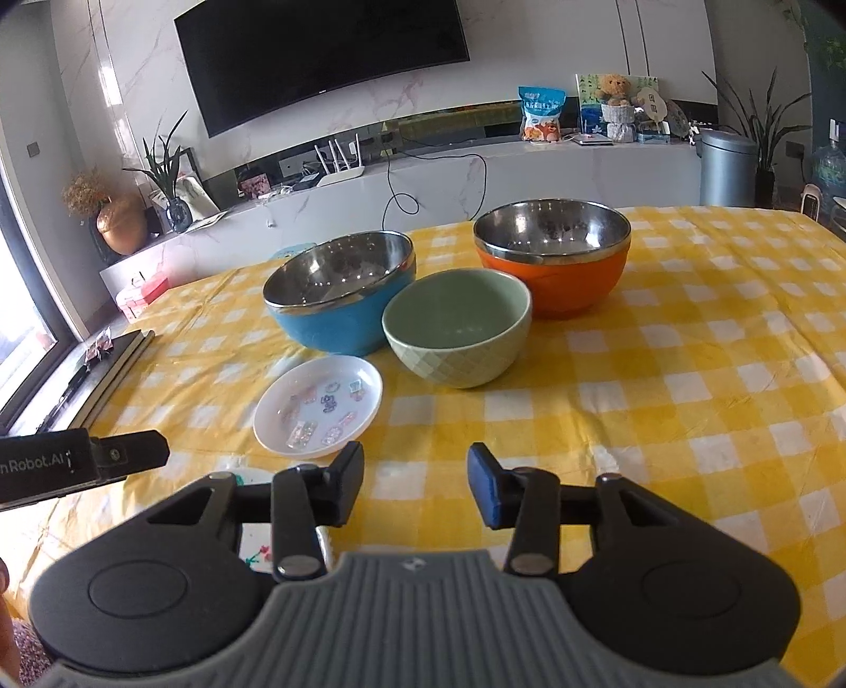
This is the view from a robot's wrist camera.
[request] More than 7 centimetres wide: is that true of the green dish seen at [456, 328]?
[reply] Yes
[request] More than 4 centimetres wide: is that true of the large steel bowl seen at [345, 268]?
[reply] Yes
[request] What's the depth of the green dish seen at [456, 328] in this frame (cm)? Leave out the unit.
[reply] 29.0
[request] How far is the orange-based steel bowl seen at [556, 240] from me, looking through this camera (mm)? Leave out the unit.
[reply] 315
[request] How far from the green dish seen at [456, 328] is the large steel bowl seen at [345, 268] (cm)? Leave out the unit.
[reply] 11.9
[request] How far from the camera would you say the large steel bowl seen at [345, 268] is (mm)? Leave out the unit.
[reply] 339
